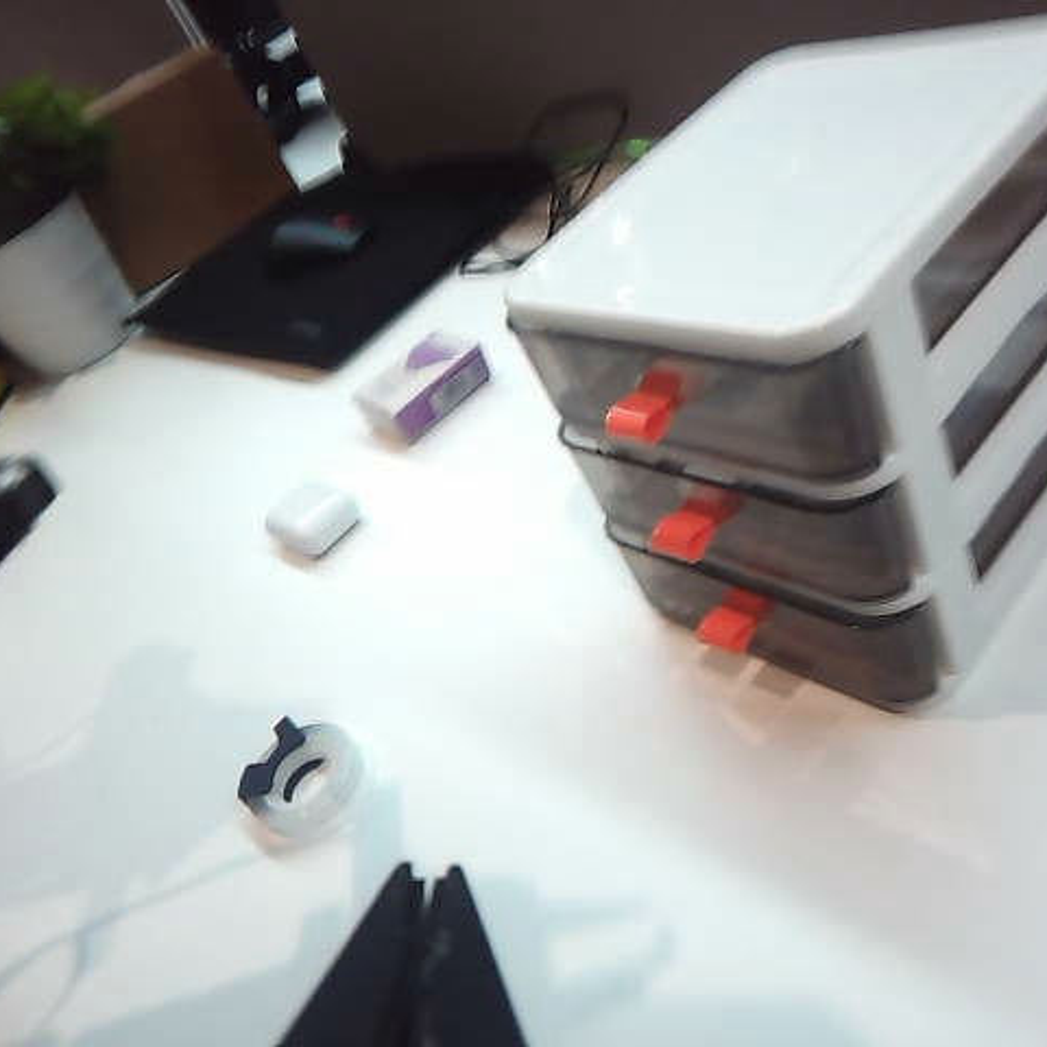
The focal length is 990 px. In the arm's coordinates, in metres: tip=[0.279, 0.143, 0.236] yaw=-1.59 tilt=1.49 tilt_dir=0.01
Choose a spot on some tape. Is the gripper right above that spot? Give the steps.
Tape: pixel (302, 779)
Going straight down, the gripper lands: below the image
Offset right in the image: about -0.176 m
Offset up in the image: about 0.220 m
Image right, in the arm's axes = (cos(yaw), sin(yaw)) = (cos(-1.59), sin(-1.59)) = (-0.019, -1.000)
Image up, in the arm's axes = (-sin(yaw), cos(yaw)) = (1.000, -0.019)
Move = offset right * image right + offset up * image up = -0.176 * (-0.019, -1.000) + 0.220 * (1.000, -0.019) = (0.223, 0.172) m
Target = tip + move = (0.279, 0.143) + (0.223, 0.172) = (0.502, 0.315) m
Distance to move = sqrt(0.223^2 + 0.172^2) = 0.282 m
Lined up (within 0.02 m)? 0.282 >= 0.02, so no
